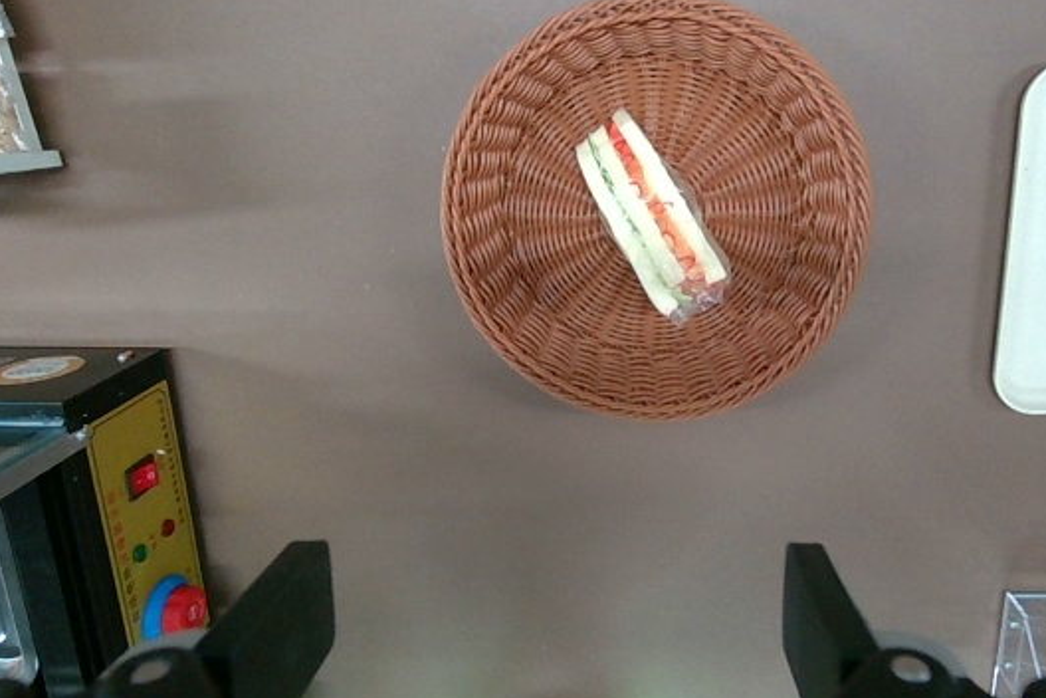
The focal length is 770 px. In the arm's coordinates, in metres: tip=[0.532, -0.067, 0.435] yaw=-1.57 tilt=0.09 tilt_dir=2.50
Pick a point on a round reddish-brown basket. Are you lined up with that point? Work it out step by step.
Round reddish-brown basket: pixel (737, 108)
Where the gripper would land: (627, 267)
Error right in the picture ≈ 0.076 m
Error up in the picture ≈ 0.097 m
Picture right, in the arm's axes = (cos(yaw), sin(yaw)) = (cos(-1.57), sin(-1.57)) = (0.001, -1.000)
Picture up, in the arm's axes = (-sin(yaw), cos(yaw)) = (1.000, 0.001)
Move = error right × picture right + error up × picture up = 0.076 × (0.001, -1.000) + 0.097 × (1.000, 0.001) = (0.097, -0.076) m
New position = tip + move = (0.532, -0.067) + (0.097, -0.076) = (0.629, -0.143) m
Distance to move = √(0.097² + (-0.076)²) = 0.123 m
Lined up (within 0.02 m)? 0.123 ≥ 0.02, so no
